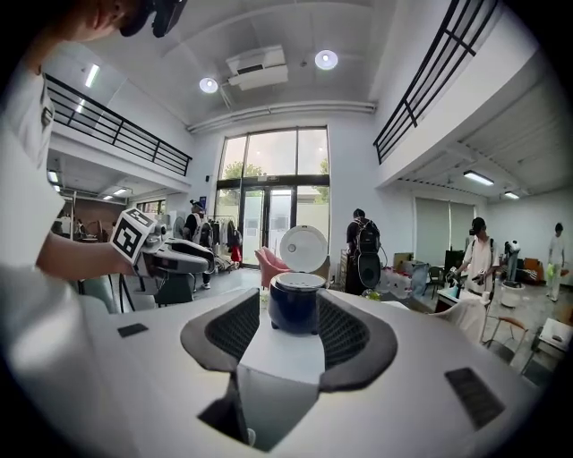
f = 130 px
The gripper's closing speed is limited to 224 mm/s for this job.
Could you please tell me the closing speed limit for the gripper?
224 mm/s
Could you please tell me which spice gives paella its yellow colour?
Saffron
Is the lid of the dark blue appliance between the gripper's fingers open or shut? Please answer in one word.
Open
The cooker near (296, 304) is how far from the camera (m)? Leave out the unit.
0.48
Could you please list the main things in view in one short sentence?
In view are a white table, a dark blue pot-like appliance, black gripper fingers, a pink chair, several people and a rack of clothes.
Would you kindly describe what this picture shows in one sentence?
A wide-angle view from a gripper shows its black fingers around a small appliance on a white table, with several people working in a bright, high-ceilinged room behind it.
